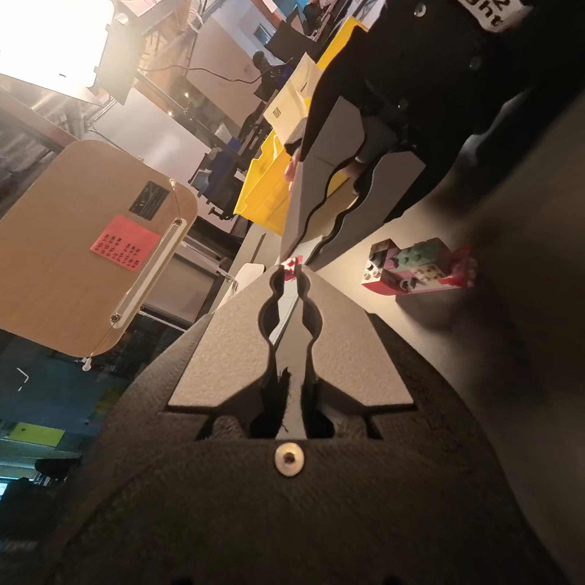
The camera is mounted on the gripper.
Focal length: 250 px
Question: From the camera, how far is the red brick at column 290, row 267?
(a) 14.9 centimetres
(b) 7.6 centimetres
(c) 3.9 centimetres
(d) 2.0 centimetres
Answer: a

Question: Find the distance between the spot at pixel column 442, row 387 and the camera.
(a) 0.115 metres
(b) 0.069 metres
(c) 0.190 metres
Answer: b

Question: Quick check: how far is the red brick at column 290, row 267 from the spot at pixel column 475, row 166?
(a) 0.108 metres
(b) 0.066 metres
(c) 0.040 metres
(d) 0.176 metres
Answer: d

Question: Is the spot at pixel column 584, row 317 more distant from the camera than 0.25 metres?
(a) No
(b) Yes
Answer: a

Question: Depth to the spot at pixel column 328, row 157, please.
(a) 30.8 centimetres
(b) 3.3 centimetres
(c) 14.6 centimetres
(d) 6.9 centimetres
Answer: c

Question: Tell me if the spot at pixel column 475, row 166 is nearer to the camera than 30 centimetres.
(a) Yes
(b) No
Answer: a

